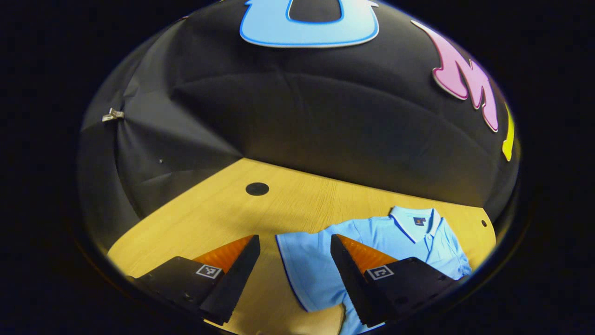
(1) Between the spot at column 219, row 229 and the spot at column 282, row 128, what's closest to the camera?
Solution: spot at column 219, row 229
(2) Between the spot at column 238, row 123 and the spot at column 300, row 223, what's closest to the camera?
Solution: spot at column 300, row 223
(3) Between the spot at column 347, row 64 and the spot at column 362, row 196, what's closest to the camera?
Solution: spot at column 347, row 64
